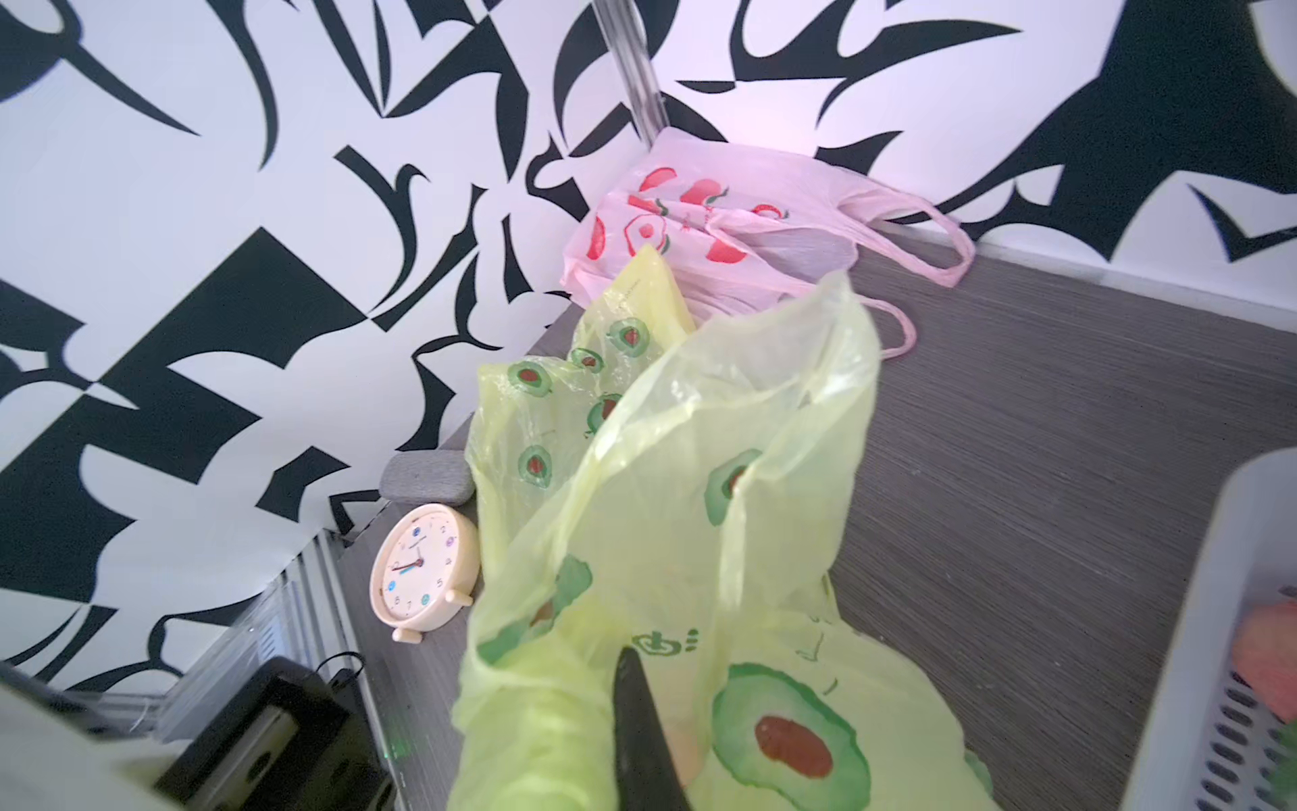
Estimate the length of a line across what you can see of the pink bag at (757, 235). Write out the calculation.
True size ≈ 44.3 cm
Edge pixels: (590, 212), (968, 264)
Size in the image = √((968 - 590)² + (264 - 212)²) = 382 px
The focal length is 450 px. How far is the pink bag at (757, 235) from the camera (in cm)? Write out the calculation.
Distance = focal length × true size / size in the image = 450 × 44.3 / 382 = 52.2 cm
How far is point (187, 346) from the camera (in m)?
0.467
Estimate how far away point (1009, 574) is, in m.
0.305
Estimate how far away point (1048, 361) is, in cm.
35.9
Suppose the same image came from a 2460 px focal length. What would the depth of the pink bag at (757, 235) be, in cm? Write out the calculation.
Distance = focal length × true size / size in the image = 2460 × 44.3 / 382 = 285.3 cm
